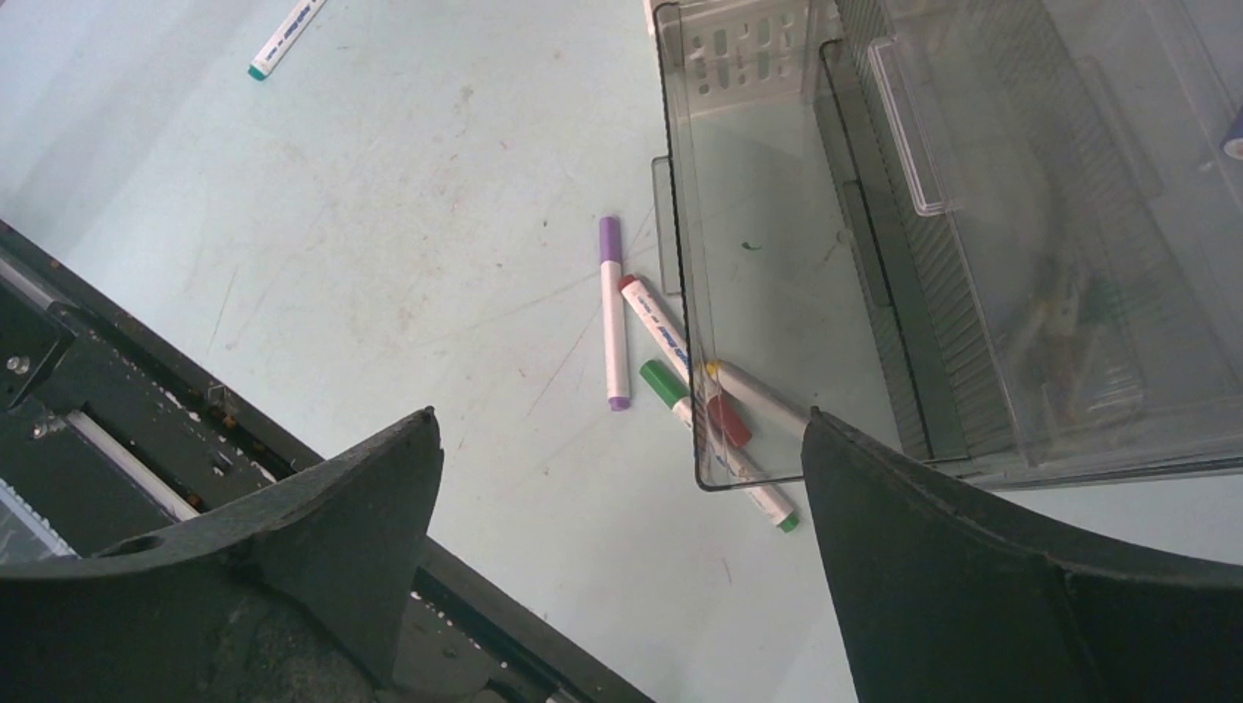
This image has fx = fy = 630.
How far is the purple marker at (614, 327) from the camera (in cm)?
40.2
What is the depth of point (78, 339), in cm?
47.2
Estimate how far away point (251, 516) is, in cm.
8.5
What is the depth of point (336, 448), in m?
0.410
